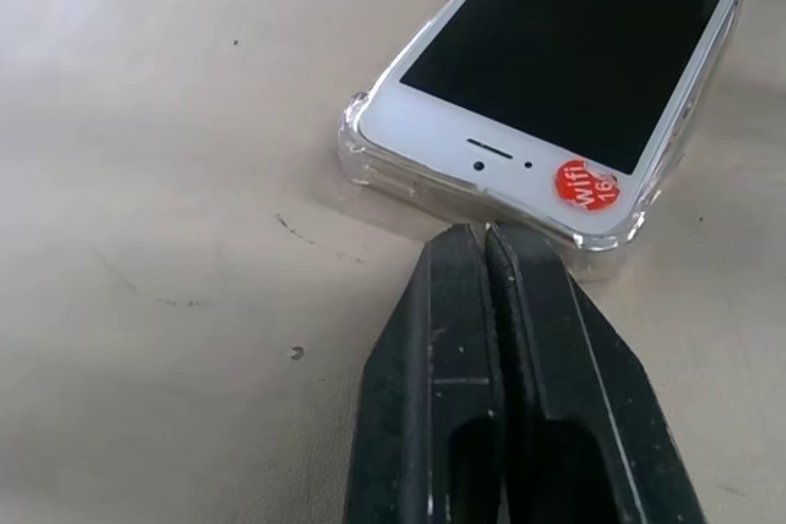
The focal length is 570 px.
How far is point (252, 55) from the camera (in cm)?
13.5
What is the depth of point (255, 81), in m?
0.131
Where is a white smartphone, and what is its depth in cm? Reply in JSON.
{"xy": [541, 94], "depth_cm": 11.2}
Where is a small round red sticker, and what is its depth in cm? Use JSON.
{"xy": [590, 189], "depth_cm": 10.0}
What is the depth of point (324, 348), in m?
0.096
